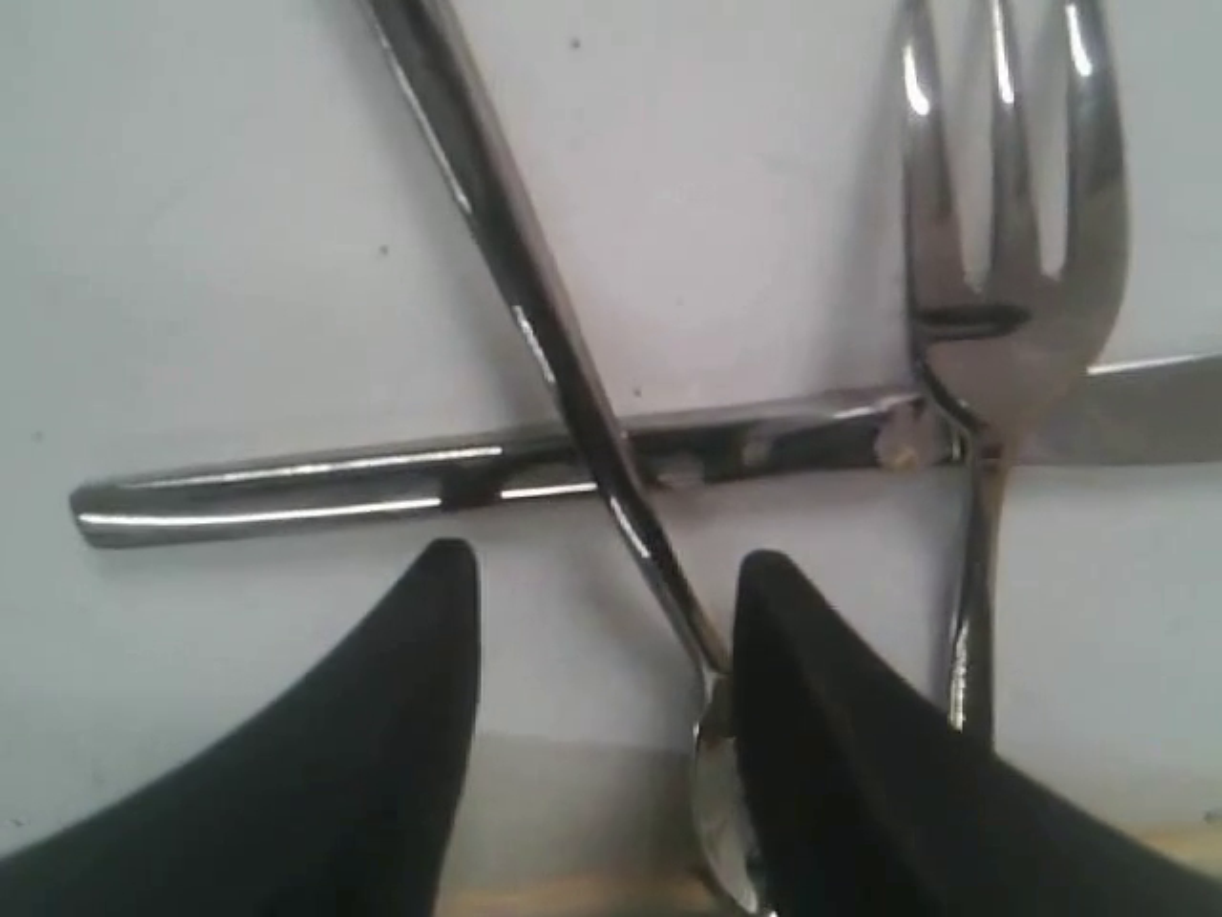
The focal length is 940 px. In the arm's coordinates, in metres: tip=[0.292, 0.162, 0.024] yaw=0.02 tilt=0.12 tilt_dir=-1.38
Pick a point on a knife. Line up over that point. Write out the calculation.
Knife: at (1135, 411)
Going straight down, the gripper lands at: (601, 587)
Gap right in the image ≈ 0.069 m
Gap up in the image ≈ 0.029 m
Image right, in the arm's axes = (cos(yaw), sin(yaw)) = (cos(0.02), sin(0.02)) = (1.000, 0.020)
Image up, in the arm's axes = (-sin(yaw), cos(yaw)) = (-0.020, 1.000)
Move = gap right × image right + gap up × image up = 0.069 × (1.000, 0.020) + 0.029 × (-0.020, 1.000) = (0.068, 0.030) m
Goal = tip + move = (0.292, 0.162) + (0.068, 0.030) = (0.360, 0.192) m
Length of the move = √(0.068² + 0.030²) = 0.074 m
Lined up before the move (within 0.02 m)? 0.074 ≥ 0.02, so no
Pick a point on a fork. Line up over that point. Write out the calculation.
Fork: at (1003, 342)
Going straight down, the gripper lands at: (601, 587)
Gap right in the image ≈ 0.050 m
Gap up in the image ≈ 0.038 m
Image right, in the arm's axes = (cos(yaw), sin(yaw)) = (cos(0.02), sin(0.02)) = (1.000, 0.020)
Image up, in the arm's axes = (-sin(yaw), cos(yaw)) = (-0.020, 1.000)
Move = gap right × image right + gap up × image up = 0.050 × (1.000, 0.020) + 0.038 × (-0.020, 1.000) = (0.049, 0.039) m
Goal = tip + move = (0.292, 0.162) + (0.049, 0.039) = (0.341, 0.201) m
Length of the move = √(0.049² + 0.039²) = 0.063 m
Lined up before the move (within 0.02 m)? 0.063 ≥ 0.02, so no
